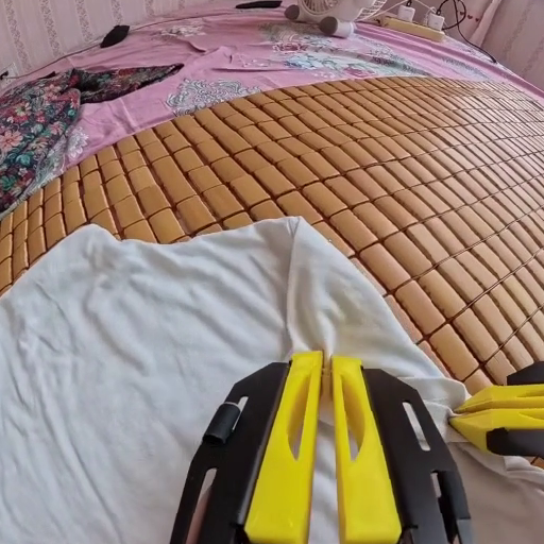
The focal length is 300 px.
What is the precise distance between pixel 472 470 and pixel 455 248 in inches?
6.51

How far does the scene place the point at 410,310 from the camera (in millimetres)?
178

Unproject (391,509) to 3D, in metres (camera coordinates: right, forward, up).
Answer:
(0.026, 0.049, -0.053)

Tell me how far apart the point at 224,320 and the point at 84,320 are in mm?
98

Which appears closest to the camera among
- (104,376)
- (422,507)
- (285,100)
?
(422,507)

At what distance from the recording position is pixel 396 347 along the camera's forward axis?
15.5 cm

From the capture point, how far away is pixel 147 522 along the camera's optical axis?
11.5 centimetres

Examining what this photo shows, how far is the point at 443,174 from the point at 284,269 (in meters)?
0.20

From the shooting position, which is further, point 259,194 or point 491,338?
point 259,194

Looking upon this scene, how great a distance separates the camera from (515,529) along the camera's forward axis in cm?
8.8

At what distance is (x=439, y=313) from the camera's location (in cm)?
17.6

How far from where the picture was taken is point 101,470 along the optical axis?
0.13 metres

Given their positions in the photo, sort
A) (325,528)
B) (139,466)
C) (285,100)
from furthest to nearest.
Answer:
(285,100) > (139,466) > (325,528)

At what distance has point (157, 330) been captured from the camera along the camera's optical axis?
17.5cm

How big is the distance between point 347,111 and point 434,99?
16.7cm

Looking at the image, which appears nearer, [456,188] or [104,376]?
[104,376]

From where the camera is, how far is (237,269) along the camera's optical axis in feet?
0.64

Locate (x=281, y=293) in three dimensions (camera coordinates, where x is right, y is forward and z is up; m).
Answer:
(0.005, 0.185, -0.013)

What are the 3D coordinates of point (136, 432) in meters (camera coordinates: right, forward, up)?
(-0.080, 0.142, -0.083)

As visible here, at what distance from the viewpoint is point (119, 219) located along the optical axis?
238 millimetres

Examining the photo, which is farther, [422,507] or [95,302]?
[95,302]

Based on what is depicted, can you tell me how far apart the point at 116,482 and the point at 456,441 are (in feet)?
0.64

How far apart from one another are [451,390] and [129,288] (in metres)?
0.21
